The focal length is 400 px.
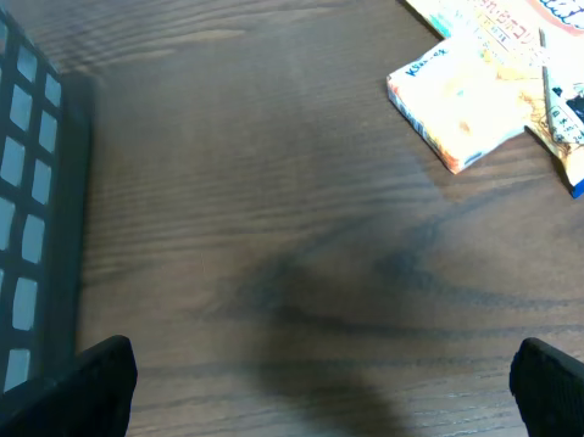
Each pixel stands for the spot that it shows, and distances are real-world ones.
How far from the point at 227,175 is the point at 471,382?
19.3 cm

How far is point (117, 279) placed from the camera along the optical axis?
264 mm

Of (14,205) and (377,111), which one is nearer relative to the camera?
(14,205)

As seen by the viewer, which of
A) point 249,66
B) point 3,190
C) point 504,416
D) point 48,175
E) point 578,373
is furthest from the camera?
point 249,66

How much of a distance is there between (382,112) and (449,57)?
53 millimetres

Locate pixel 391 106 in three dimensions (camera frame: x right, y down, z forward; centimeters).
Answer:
(6.8, -7.6, 26.4)

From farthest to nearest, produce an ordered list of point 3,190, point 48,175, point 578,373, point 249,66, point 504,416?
point 249,66
point 48,175
point 3,190
point 504,416
point 578,373

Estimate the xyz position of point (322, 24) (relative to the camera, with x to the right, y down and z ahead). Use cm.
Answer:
(2.4, -15.0, 30.4)

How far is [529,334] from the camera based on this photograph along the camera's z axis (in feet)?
0.646

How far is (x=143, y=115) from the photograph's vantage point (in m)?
0.310

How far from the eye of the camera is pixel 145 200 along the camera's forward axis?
0.281 metres

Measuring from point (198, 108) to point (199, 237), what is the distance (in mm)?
103

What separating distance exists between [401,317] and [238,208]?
0.123m

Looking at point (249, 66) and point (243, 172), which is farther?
point (249, 66)

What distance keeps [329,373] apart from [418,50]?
0.224m

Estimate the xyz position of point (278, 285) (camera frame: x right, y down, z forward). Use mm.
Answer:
(-8, 40, 238)

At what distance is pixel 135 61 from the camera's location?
0.334 m

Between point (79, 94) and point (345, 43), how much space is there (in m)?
0.219

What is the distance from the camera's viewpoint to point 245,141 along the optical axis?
11.04 inches

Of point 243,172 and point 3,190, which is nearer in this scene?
point 3,190

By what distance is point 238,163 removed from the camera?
275 millimetres

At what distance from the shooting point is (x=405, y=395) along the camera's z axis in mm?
201

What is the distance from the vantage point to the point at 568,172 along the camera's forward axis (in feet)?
0.682
